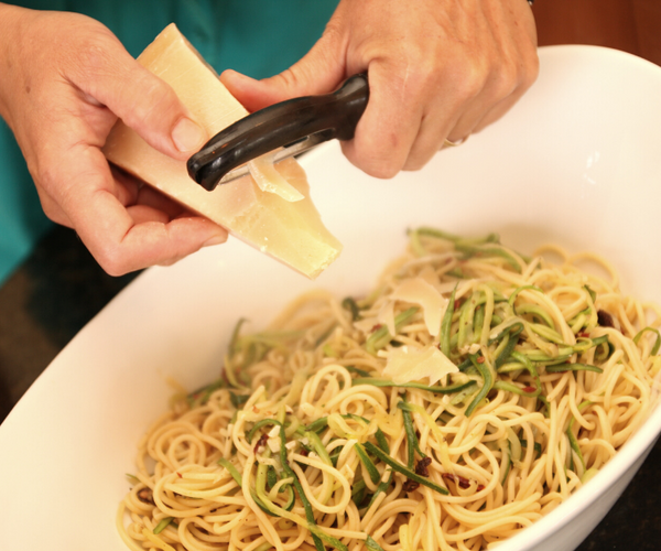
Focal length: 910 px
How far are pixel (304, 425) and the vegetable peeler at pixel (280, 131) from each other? 161 millimeters
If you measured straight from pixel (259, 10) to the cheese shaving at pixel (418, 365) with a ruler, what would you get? 276 millimeters
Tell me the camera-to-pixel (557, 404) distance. 484 millimeters
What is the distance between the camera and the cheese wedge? 454 millimeters
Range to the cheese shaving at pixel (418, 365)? 481 millimeters
